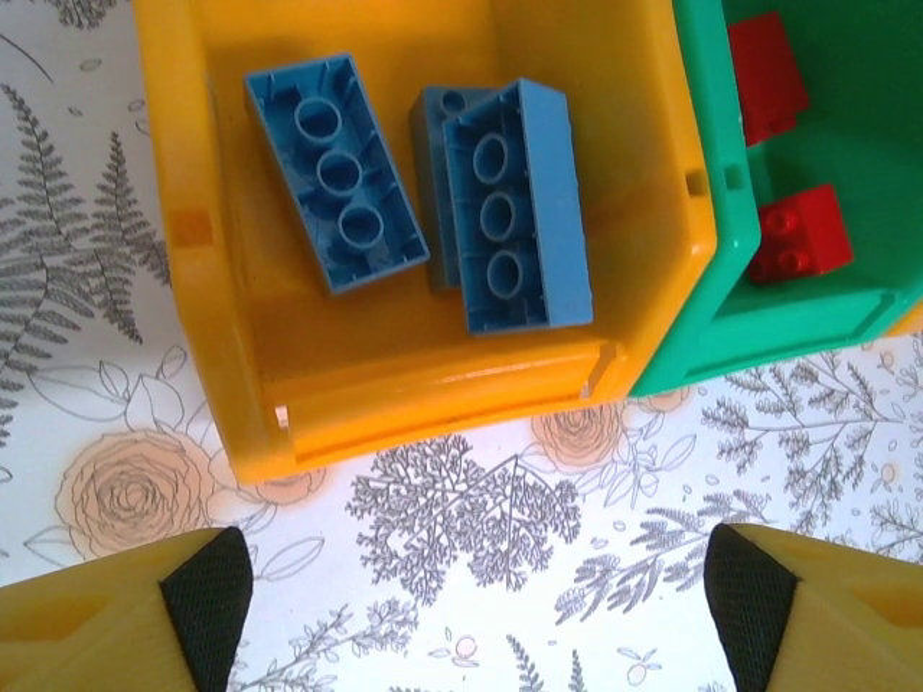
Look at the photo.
**Question:** If a strip of tape covers one side edge of the picture far enough to hide the blue brick at (521,241) but not the blue lego at (312,108), which edge is it on: left or right?
**Answer:** right

**Question:** Splitting the image down the middle, would the right piece hold less or more of the blue lego at (312,108) than the left piece?
**Answer:** less

